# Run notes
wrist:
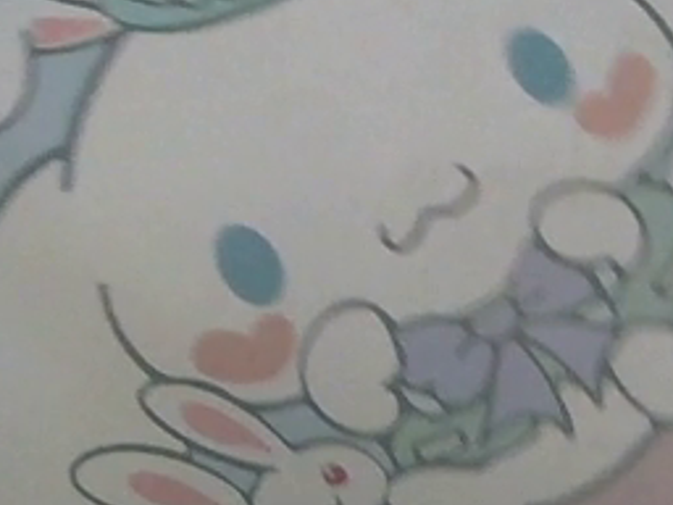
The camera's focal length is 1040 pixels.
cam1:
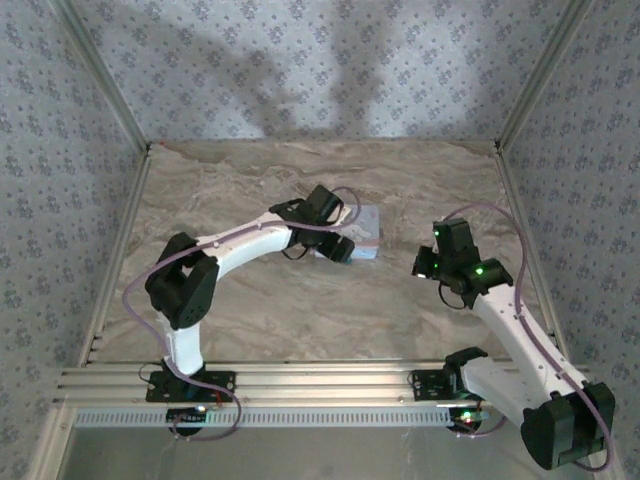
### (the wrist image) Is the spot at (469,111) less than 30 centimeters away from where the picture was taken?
yep

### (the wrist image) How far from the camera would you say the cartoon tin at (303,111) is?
10.1 centimeters

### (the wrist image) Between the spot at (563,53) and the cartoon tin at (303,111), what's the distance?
2.6 centimeters

